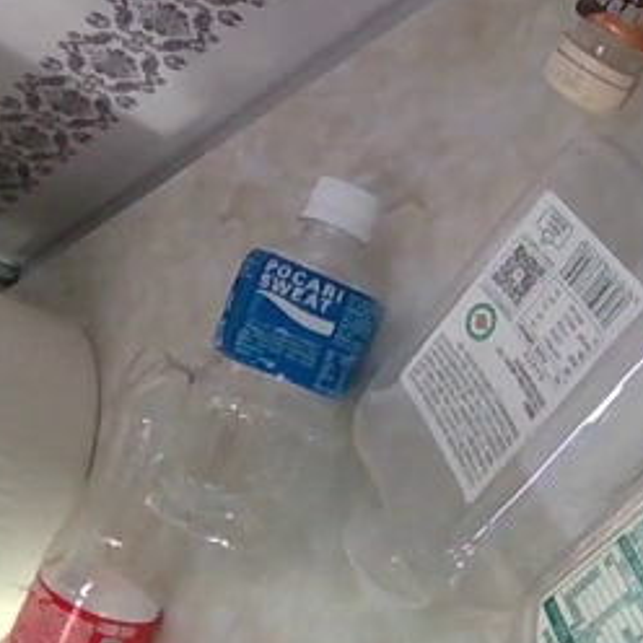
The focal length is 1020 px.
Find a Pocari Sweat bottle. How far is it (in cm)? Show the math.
Pixel: (260, 442)
Opposite edges: (222, 542), (354, 185)
Span in pixels = √((354 − 222)² + (542 − 185)²) = 381 px
True span ≈ 18.2 cm
Depth = focal length × true span / span in pixels = 1020 × 18.2 / 381 = 48.7 cm
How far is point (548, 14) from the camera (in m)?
0.451
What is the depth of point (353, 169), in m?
0.521
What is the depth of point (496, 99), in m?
0.456
